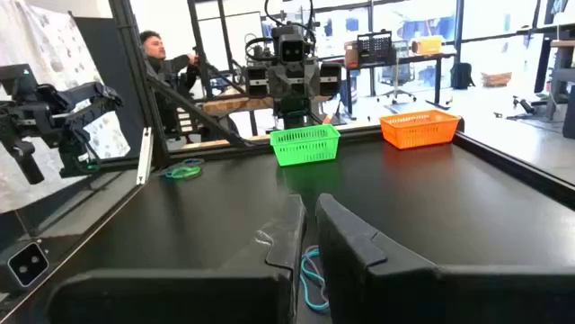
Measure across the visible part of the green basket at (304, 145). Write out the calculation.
Real size ≈ 14.0 cm
Edges: (274, 149), (338, 140)
Size in pixels = sqrt((338 - 274)^2 + (149 - 140)^2) = 65 px
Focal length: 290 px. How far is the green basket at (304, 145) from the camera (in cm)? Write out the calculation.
Depth = focal length * real size / size in pixels = 290 * 14.0 / 65 = 62.5 cm
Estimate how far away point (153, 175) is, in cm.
68.6
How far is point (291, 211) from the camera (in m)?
0.088
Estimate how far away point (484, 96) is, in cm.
335.0
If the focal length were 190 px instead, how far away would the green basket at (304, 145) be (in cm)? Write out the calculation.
Depth = focal length * real size / size in pixels = 190 * 14.0 / 65 = 40.9 cm
